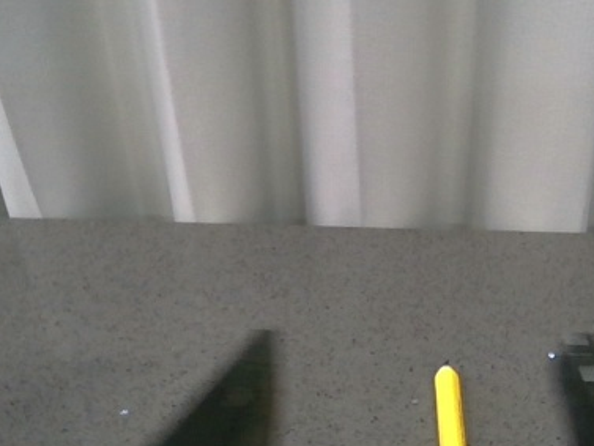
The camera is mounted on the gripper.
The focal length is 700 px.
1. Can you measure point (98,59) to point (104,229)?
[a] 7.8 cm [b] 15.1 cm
b
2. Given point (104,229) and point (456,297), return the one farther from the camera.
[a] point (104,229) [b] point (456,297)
a
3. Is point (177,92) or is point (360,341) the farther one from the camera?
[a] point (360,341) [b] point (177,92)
b
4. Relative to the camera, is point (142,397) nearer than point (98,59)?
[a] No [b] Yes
b
